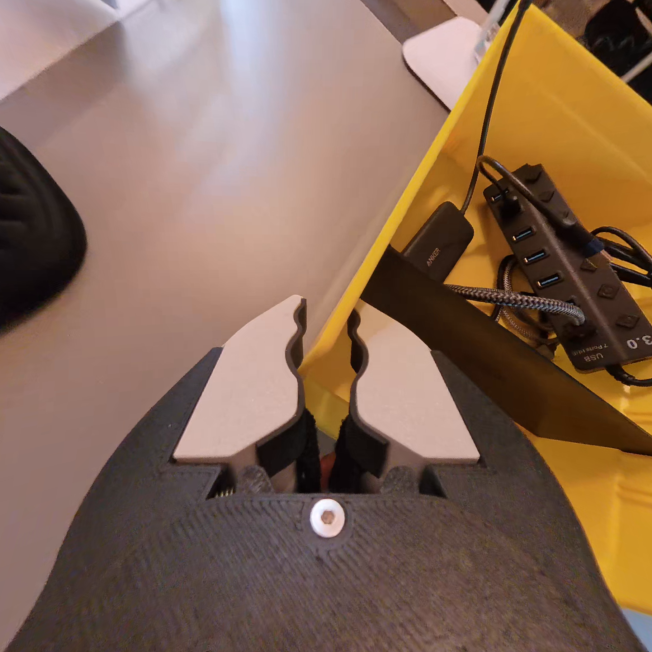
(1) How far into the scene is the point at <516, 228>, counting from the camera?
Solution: 0.228 m
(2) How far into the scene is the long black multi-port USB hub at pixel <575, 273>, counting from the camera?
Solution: 0.197 m
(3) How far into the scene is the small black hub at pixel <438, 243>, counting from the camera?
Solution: 0.223 m
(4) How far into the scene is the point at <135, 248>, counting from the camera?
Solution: 0.174 m
